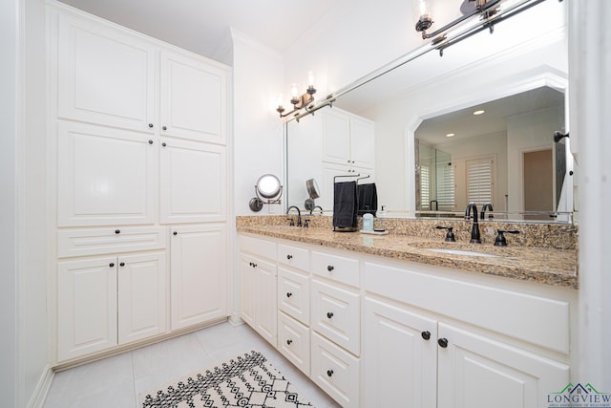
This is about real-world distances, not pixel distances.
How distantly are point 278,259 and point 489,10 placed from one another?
1.76m

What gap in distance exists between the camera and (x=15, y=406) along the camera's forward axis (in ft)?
3.45

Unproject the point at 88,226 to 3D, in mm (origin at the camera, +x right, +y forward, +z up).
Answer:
(-1453, 1597, -153)

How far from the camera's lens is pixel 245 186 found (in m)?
2.26

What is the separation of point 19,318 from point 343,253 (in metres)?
1.54

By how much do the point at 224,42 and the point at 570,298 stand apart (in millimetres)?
2942

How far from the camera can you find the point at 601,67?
467 millimetres

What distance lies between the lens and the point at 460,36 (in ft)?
4.17

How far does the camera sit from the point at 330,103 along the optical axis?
2082 mm

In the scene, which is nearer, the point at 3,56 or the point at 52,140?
the point at 3,56

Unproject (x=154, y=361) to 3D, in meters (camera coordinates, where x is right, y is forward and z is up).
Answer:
(-1.05, 1.65, -1.09)

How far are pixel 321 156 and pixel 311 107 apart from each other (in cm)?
48

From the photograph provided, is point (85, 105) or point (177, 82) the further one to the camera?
point (177, 82)

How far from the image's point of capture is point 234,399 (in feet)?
4.28

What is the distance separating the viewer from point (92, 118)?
63.4 inches

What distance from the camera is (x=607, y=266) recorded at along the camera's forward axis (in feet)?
1.56

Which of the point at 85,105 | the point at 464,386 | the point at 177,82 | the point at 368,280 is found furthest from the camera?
the point at 177,82

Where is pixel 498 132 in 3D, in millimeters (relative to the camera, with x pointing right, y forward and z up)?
(977, 1206, 362)

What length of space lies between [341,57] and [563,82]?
4.70 feet

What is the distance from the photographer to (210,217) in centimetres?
209

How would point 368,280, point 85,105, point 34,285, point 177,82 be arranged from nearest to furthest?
point 368,280 → point 34,285 → point 85,105 → point 177,82

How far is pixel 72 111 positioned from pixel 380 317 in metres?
2.20

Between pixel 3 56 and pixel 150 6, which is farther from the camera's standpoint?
pixel 150 6
